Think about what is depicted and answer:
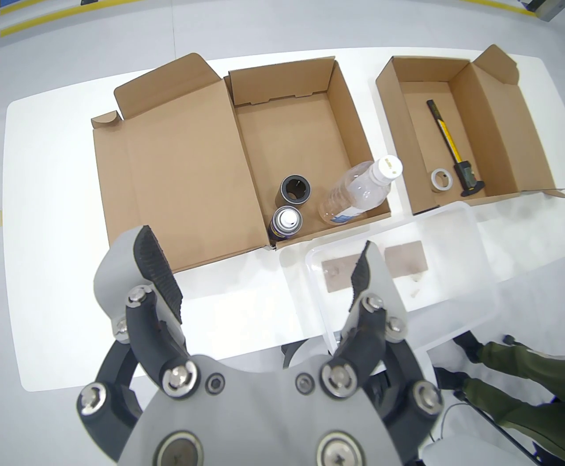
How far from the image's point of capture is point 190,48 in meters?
1.320

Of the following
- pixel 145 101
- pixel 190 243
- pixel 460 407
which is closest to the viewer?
pixel 190 243

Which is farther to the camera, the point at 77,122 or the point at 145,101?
the point at 77,122

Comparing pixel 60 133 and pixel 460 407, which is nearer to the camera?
pixel 60 133

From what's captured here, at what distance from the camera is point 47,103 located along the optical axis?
398mm

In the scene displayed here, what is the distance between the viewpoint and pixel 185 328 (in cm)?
37.1

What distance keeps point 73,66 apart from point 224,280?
1893 mm

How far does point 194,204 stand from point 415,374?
345 millimetres

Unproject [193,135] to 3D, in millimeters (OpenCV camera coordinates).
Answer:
(-128, -174, 363)

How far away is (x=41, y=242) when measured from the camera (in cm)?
36.9

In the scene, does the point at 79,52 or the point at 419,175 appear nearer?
the point at 419,175

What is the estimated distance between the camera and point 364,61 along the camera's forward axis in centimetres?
46.9

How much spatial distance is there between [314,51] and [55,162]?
23.55 inches

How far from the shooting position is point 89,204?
38.4 centimetres

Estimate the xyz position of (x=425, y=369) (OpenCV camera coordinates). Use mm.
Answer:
(615, 520, 775)

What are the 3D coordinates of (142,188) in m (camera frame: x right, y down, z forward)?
(-0.220, -0.083, 0.368)

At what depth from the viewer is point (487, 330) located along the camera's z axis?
3.792 ft

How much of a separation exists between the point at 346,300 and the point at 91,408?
40.3 cm

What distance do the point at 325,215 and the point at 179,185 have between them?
0.260 metres

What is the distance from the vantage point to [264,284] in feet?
1.282

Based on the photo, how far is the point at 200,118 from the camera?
1.195ft

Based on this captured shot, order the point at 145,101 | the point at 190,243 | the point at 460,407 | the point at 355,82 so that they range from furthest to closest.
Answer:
the point at 460,407, the point at 355,82, the point at 145,101, the point at 190,243

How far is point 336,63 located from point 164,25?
5.546 feet
